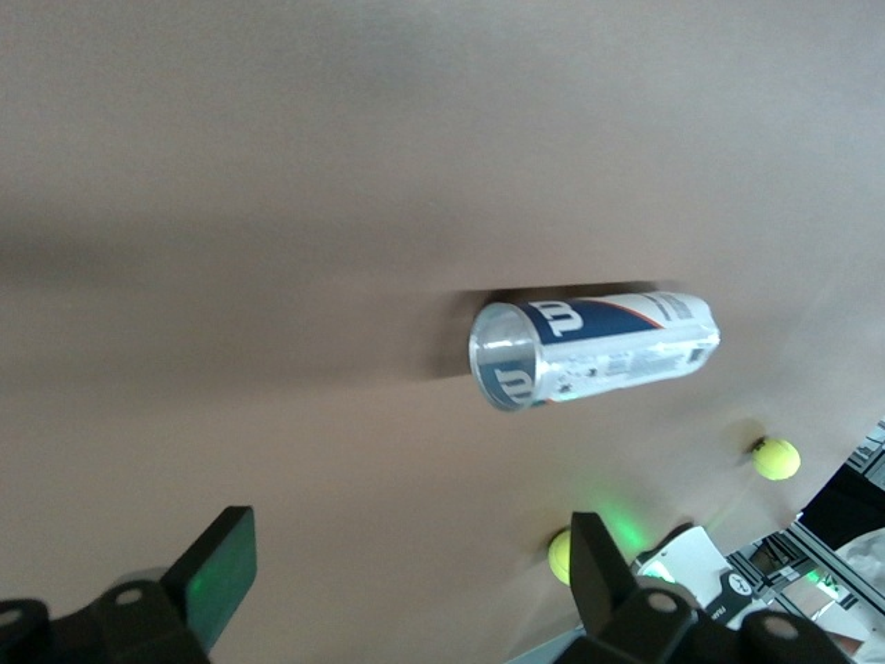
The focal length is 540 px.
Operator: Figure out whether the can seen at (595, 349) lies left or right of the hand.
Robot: Right.
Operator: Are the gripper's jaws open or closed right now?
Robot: Open, with a wide gap
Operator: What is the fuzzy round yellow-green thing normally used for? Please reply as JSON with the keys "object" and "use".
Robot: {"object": "tennis ball", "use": "playing tennis"}
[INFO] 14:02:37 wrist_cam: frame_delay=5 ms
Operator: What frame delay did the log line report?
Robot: The log reported a frame delay of 5 ms.
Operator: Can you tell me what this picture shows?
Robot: A clear cylindrical container with a blue and white label lies on a plain pale surface near two yellow-green balls, with the black fingers of a gripper along the bottom edge.
